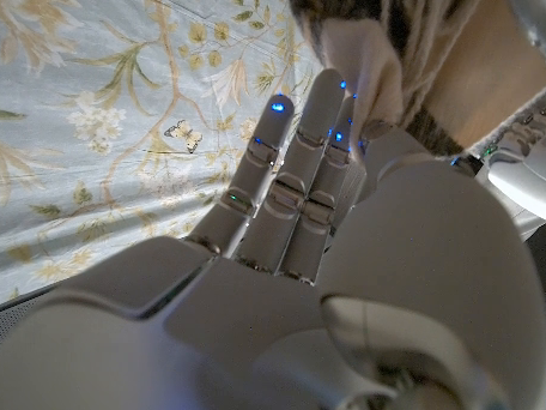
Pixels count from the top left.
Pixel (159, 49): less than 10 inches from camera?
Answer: no
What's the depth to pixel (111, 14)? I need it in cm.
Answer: approx. 40.5 centimeters
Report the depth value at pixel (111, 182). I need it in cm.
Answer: approx. 55.4 centimeters
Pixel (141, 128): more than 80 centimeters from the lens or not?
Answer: no
